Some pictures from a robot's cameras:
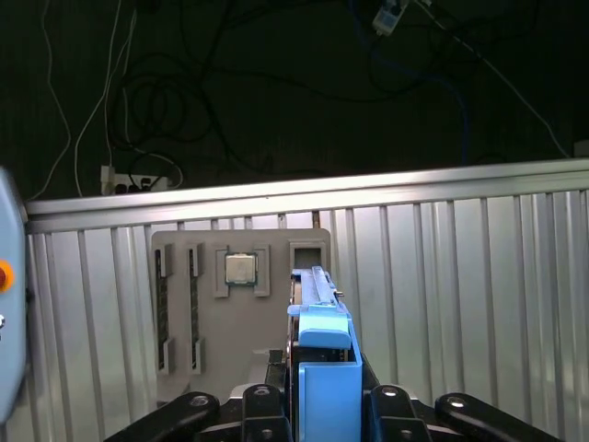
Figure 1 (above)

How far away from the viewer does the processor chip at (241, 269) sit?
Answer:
approximately 1.4 ft
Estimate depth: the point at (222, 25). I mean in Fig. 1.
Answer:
approximately 4.1 ft
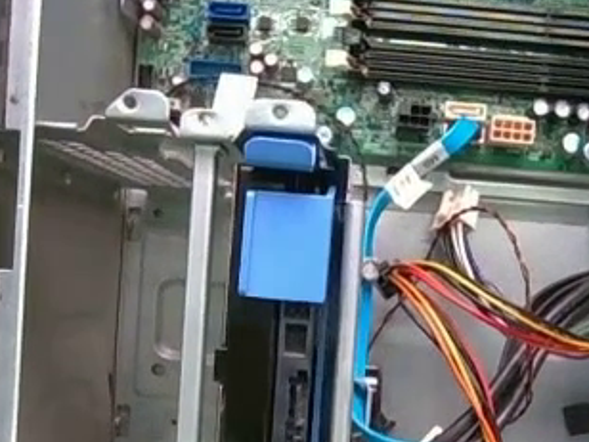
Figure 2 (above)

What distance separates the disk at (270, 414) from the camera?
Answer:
approximately 0.6 ft
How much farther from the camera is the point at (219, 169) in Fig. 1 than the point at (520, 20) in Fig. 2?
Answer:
3.1 ft
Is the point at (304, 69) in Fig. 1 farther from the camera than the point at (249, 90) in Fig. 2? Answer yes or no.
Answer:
yes
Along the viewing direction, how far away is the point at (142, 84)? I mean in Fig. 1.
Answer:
approximately 4.1 ft
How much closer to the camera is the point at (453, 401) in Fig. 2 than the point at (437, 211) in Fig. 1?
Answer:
0.3 ft
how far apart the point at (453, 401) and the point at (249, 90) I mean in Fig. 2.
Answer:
approximately 0.5 ft
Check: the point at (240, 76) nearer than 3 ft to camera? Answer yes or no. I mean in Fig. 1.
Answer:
no
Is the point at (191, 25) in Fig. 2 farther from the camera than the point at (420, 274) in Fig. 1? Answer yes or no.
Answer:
no
